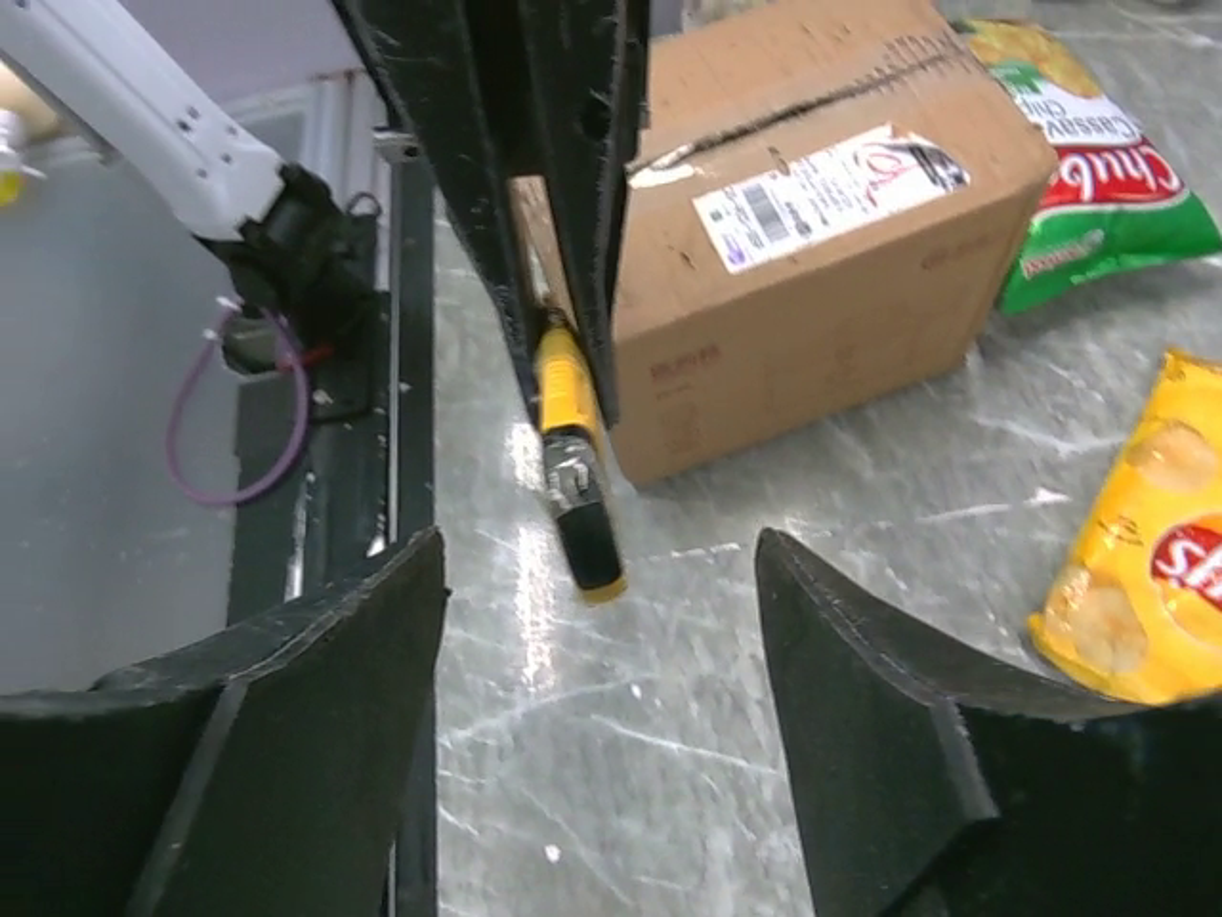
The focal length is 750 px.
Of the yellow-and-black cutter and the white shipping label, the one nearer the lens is the yellow-and-black cutter.
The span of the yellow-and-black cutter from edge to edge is 11 mm.
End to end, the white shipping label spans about 124 mm.
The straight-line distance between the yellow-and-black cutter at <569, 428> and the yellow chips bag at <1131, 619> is 426 mm.
